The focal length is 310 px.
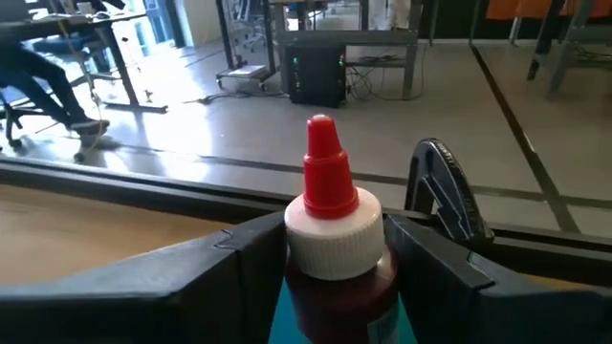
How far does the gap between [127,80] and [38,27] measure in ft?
2.965

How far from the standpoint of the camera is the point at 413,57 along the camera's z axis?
2.715m

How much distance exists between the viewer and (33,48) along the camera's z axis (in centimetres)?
238.4

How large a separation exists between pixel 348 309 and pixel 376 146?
6.778ft

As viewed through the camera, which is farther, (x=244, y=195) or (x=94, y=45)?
(x=94, y=45)

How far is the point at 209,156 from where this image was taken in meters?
2.093

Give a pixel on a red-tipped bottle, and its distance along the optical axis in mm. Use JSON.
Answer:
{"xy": [330, 220], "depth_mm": 83}

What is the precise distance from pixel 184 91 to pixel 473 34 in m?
3.661

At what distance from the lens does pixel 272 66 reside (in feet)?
10.895

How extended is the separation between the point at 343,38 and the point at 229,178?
1.594 metres

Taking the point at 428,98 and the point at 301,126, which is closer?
the point at 301,126

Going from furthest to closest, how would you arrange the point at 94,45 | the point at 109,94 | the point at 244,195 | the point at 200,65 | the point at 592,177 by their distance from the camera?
the point at 200,65, the point at 109,94, the point at 94,45, the point at 592,177, the point at 244,195

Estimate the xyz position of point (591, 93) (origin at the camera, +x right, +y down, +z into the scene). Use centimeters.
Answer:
(242.4, -68.7, 266.0)

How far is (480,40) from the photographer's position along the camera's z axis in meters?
4.073

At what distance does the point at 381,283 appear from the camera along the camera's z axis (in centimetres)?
8.5

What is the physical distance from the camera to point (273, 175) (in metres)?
1.859

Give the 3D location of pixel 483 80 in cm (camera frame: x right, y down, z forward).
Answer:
(171.9, -92.0, 308.9)

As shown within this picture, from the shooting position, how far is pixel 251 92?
3.175 meters
